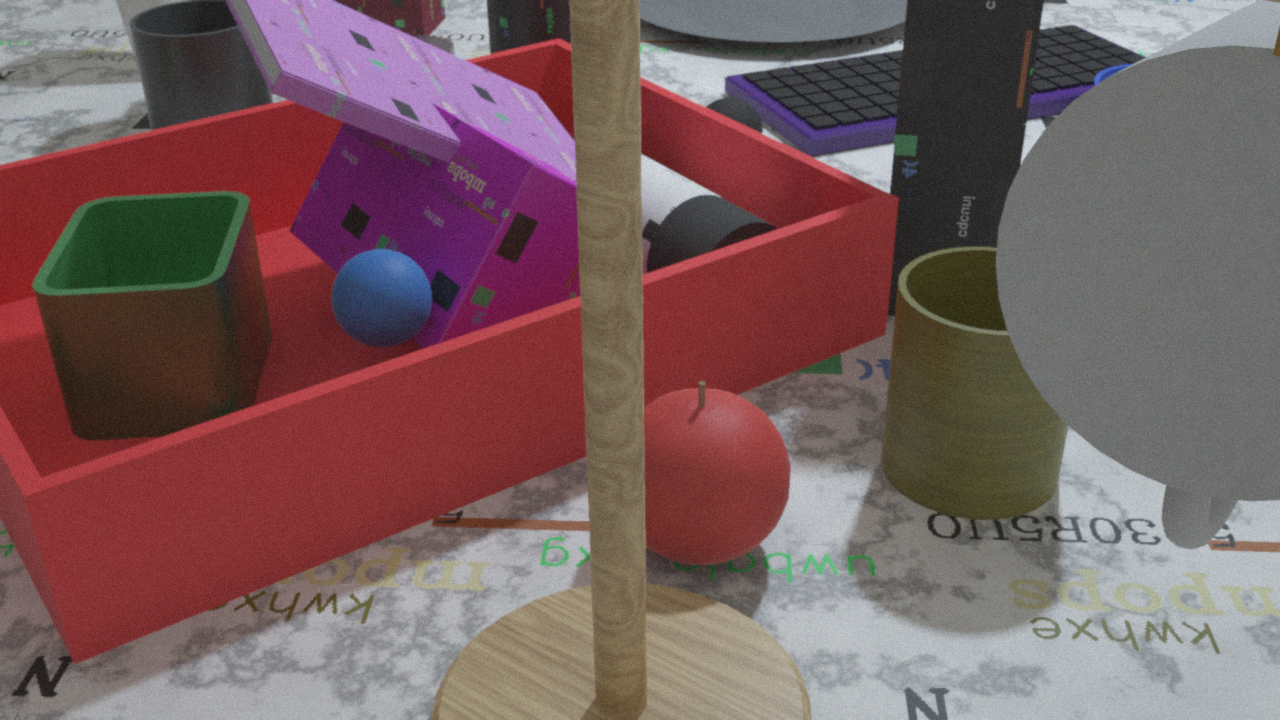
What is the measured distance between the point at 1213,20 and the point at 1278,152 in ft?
3.184

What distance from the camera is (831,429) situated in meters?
0.618

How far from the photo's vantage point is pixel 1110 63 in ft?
3.232

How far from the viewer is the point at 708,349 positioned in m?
0.619

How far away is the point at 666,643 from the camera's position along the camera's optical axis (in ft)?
1.574

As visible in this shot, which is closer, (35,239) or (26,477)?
(26,477)

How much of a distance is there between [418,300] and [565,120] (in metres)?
0.317

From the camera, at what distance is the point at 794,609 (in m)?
0.515

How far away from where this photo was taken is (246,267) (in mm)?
636

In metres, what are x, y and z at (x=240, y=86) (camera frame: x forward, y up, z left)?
(0.884, 0.176, 0.257)

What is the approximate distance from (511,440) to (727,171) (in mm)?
242

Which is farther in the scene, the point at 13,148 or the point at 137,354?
the point at 13,148

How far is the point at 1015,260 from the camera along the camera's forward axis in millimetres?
289

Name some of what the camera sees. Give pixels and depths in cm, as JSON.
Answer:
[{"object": "box", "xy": [450, 223], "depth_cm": 61.4}]

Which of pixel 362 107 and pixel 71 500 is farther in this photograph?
pixel 362 107

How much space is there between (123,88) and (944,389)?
721 mm

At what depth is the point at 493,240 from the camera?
0.590 m

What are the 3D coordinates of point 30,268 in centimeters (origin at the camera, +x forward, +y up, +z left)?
(72.1, 4.8, 32.0)
